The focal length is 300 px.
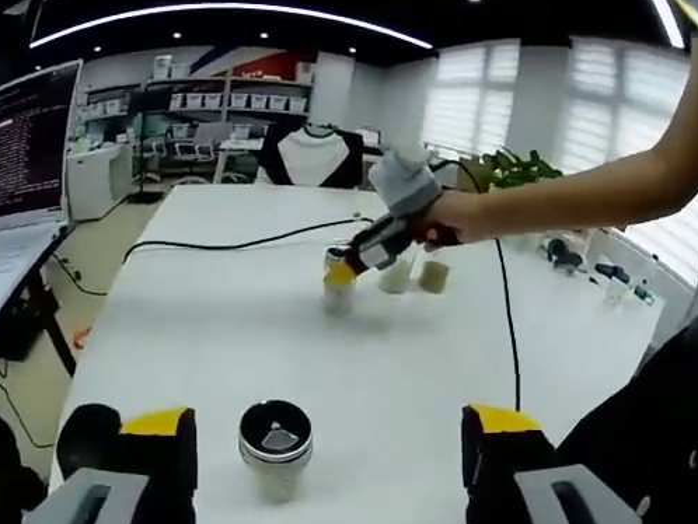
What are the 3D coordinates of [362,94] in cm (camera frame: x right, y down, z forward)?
(29.3, -321.4, 500.2)

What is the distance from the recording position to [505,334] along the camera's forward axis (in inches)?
17.42

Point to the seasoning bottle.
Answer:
(338,285)

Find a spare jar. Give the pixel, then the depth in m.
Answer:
[274,447], 0.136 m

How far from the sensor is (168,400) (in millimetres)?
225

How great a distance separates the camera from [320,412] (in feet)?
0.850

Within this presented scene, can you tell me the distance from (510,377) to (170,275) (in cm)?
54.7

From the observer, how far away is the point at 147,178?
366.6cm

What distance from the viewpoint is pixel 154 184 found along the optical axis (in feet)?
11.835

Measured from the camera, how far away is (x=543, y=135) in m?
2.277

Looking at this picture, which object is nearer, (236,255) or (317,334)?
(317,334)

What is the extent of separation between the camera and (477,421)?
0.094 metres

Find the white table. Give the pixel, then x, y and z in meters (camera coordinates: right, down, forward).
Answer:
[238, 299], at (-0.160, 0.053, 0.406)

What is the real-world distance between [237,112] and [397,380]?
5.148 meters

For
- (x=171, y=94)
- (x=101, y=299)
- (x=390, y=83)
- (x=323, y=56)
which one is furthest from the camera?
(x=390, y=83)

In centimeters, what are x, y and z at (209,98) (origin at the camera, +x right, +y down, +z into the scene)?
(-226.3, -277.7, 397.5)

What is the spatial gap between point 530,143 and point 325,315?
3091 millimetres

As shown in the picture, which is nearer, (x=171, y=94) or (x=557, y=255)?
(x=557, y=255)

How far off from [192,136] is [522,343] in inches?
206.70

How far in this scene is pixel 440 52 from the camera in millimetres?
3553
